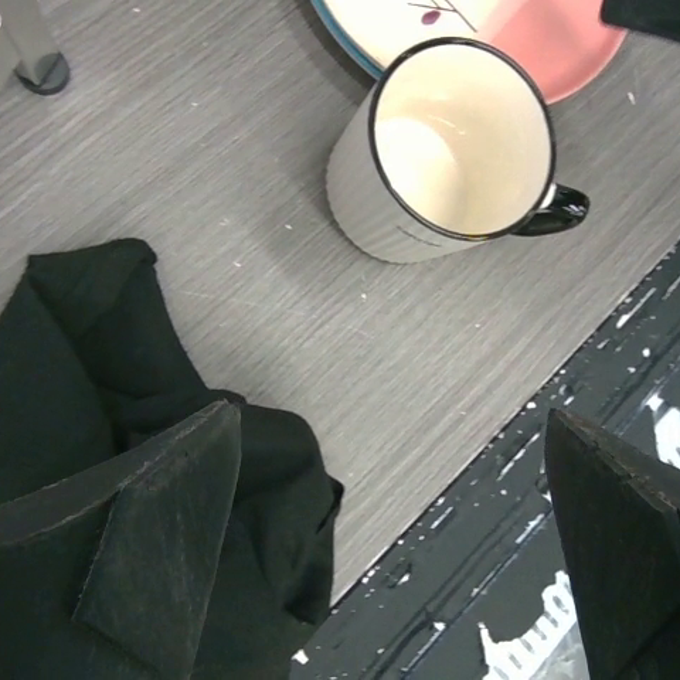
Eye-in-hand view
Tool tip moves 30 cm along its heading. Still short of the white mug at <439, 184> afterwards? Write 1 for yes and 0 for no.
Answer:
0
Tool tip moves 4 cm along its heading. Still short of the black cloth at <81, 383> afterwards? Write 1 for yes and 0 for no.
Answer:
1
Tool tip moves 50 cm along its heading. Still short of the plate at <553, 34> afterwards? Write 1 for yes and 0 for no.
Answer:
0
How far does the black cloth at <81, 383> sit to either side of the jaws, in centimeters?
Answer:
left 12.9
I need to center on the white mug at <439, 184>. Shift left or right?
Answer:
right
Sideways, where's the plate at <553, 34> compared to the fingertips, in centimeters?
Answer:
right 9.1
